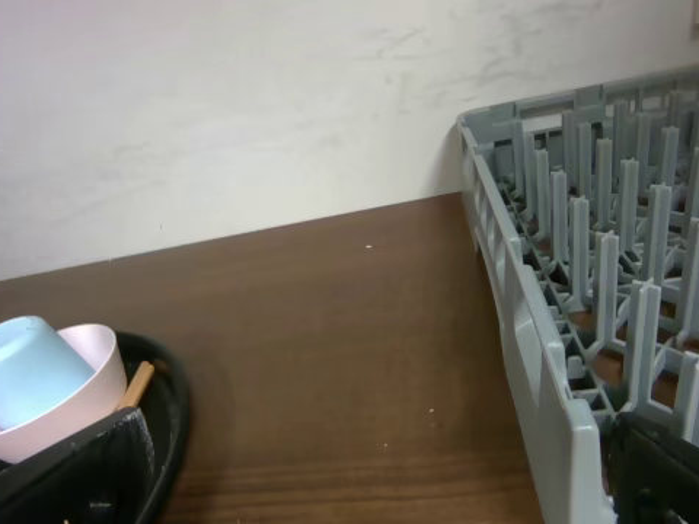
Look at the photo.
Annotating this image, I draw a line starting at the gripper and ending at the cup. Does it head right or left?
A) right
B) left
B
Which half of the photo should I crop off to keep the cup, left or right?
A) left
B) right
B
